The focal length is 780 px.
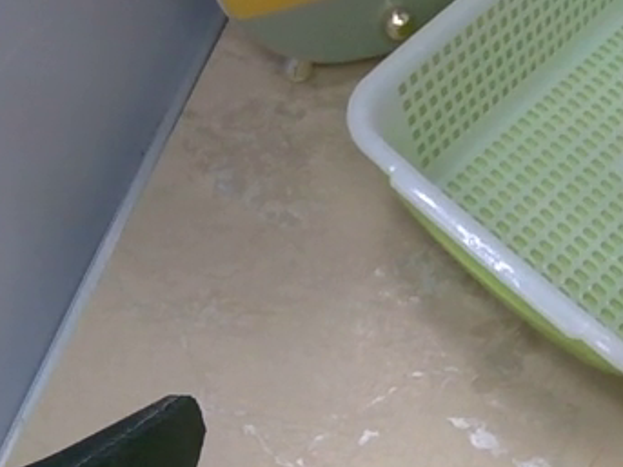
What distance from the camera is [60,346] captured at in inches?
22.24

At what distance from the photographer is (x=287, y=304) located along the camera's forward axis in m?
0.548

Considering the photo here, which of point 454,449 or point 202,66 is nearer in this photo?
point 454,449

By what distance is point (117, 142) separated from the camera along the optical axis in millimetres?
624

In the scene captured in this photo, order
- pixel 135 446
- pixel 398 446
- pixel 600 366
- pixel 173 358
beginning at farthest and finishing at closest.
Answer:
pixel 173 358, pixel 398 446, pixel 600 366, pixel 135 446

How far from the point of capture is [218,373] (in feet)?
1.754

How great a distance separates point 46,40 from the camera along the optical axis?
1.805 ft

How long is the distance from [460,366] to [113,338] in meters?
0.235

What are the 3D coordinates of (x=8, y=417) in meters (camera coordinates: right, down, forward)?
(-0.202, 0.126, 0.571)

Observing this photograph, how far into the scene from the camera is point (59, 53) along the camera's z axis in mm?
564

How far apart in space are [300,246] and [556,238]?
18.1cm

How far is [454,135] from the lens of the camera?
1.839 ft

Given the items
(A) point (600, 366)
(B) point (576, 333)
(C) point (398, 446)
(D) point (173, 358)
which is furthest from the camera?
(D) point (173, 358)

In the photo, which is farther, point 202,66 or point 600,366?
point 202,66

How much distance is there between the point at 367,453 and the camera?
492 millimetres

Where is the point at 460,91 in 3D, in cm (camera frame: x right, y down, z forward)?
(10.4, -9.8, 53.9)

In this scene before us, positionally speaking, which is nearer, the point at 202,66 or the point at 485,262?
the point at 485,262

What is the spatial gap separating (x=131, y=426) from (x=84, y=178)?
0.502m

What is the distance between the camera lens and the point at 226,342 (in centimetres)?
54.4

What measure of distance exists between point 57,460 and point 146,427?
18 millimetres

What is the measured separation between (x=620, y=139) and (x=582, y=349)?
215mm

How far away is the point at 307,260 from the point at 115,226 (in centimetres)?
15.0

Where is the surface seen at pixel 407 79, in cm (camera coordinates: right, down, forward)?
(6.2, -9.8, 50.1)
